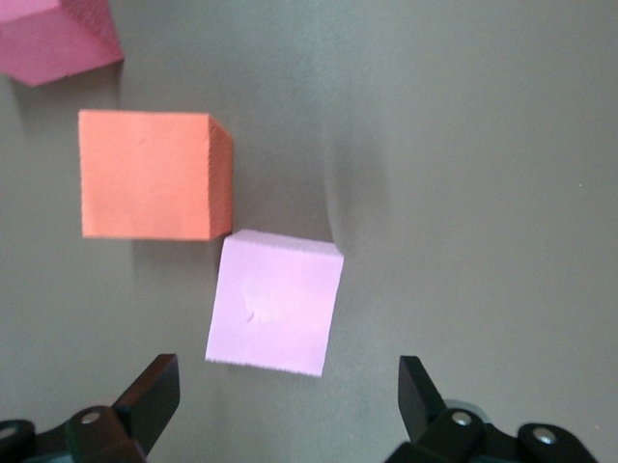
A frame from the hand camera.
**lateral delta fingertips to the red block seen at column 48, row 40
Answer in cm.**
12.4 centimeters to the left.

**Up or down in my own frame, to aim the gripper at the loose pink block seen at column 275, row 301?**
Up.

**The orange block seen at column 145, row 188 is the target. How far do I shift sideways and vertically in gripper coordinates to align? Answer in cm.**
6.9 centimeters to the left, 8.3 centimeters up.

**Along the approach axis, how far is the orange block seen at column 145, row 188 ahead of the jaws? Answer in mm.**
21 millimeters.

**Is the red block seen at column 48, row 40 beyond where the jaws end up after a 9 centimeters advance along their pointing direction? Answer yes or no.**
No.

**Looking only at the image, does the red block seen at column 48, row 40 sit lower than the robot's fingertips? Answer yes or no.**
No.

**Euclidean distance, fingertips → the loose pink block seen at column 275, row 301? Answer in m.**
0.037 meters.

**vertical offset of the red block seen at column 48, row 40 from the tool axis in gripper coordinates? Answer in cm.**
16.0 centimeters up.

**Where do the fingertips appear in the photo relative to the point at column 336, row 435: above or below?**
Above.

